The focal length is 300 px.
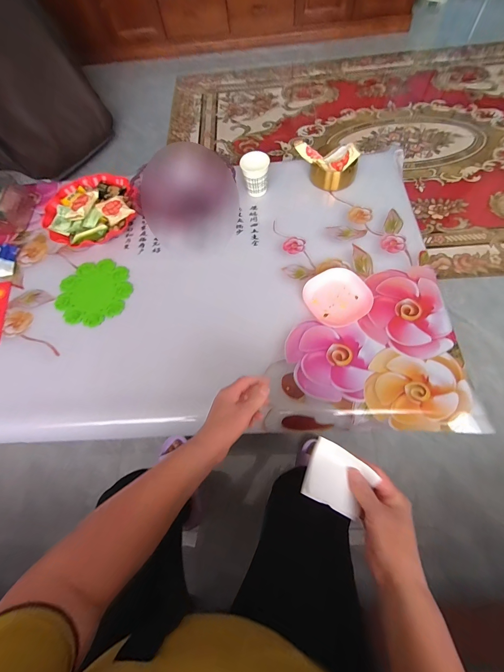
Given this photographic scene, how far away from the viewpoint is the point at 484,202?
1.28 m

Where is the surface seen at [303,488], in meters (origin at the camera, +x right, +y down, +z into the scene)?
(0.064, 0.188, 0.371)

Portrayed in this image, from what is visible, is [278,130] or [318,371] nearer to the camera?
[318,371]

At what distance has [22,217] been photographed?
0.77 meters

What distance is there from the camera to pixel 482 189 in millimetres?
1315

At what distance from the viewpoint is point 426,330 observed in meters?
0.59

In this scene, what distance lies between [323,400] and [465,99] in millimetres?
1955

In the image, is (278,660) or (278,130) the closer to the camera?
(278,660)

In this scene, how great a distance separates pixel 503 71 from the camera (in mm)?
1664

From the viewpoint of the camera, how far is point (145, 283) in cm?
69.7

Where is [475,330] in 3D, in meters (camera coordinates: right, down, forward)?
(0.778, -0.020, 1.047)

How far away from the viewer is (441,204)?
1288 millimetres

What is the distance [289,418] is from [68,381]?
0.47 meters

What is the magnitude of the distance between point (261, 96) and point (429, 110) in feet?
2.96

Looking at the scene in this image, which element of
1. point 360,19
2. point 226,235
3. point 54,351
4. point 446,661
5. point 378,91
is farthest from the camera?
point 360,19

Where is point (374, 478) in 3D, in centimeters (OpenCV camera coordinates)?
(15.0, 17.4, 36.8)

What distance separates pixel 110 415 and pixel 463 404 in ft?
2.35

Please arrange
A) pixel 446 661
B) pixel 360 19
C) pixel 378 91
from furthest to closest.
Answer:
1. pixel 360 19
2. pixel 378 91
3. pixel 446 661

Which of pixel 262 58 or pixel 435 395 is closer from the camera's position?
pixel 435 395

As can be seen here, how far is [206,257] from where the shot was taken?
72.1 centimetres

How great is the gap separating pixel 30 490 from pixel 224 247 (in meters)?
0.94

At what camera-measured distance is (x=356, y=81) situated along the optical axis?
5.578ft

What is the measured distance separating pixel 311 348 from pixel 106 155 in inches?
62.62
